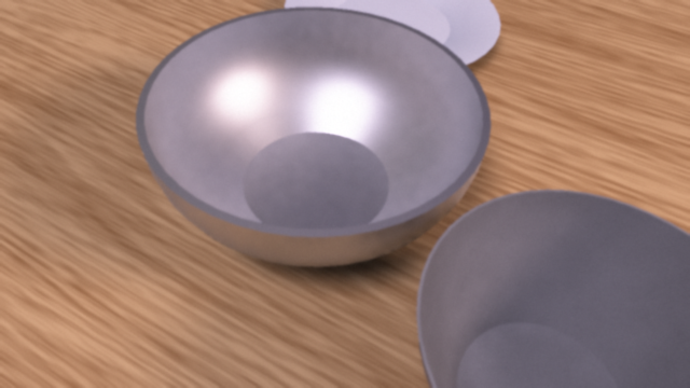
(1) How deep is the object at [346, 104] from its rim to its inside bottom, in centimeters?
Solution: 5.8 cm
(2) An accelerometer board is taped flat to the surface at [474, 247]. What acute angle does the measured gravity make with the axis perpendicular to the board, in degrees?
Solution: 71 degrees
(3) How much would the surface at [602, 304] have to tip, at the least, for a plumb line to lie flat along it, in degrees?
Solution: 25 degrees
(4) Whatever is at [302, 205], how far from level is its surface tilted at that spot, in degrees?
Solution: 0 degrees
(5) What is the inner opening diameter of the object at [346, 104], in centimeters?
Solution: 15.3 cm
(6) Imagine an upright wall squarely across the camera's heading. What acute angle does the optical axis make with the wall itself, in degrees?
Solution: 41 degrees
